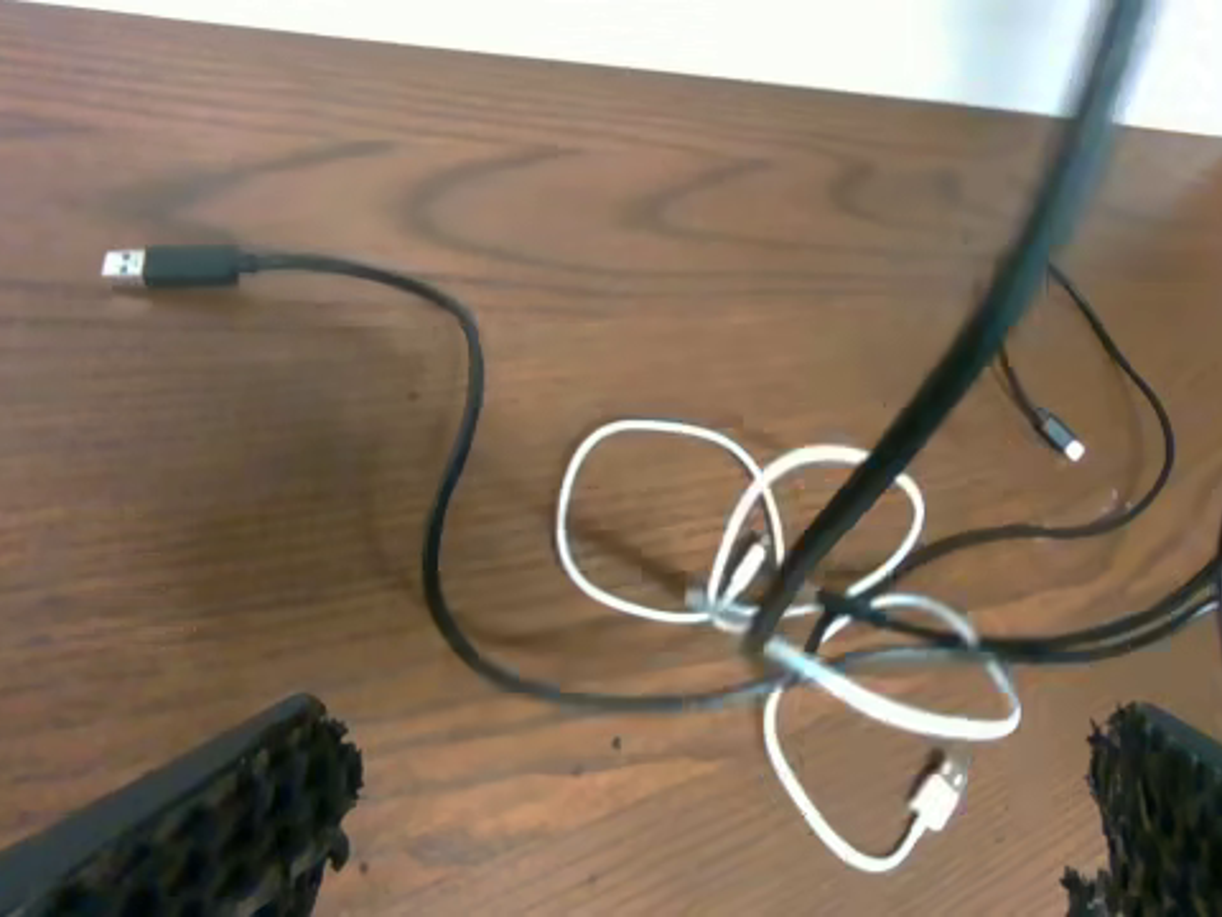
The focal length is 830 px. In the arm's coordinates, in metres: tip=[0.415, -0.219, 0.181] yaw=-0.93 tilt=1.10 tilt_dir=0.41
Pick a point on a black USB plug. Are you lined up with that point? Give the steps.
Black USB plug: pixel (166, 266)
Spot straight below the gripper: (452, 898)
Error right in the picture: about -0.135 m
Error up in the picture: about 0.185 m
Picture right, in the arm's axes = (cos(yaw), sin(yaw)) = (cos(-0.93), sin(-0.93)) = (0.598, -0.802)
Picture up, in the arm's axes = (-sin(yaw), cos(yaw)) = (0.802, 0.598)
Move = error right * picture right + error up * picture up = -0.135 * (0.598, -0.802) + 0.185 * (0.802, 0.598) = (0.068, 0.219) m
Target = tip + move = (0.415, -0.219) + (0.068, 0.219) = (0.483, 0.000) m
Length of the move = sqrt(0.068^2 + 0.219^2) = 0.229 m
Lined up (within 0.02 m)? 0.229 >= 0.02, so no
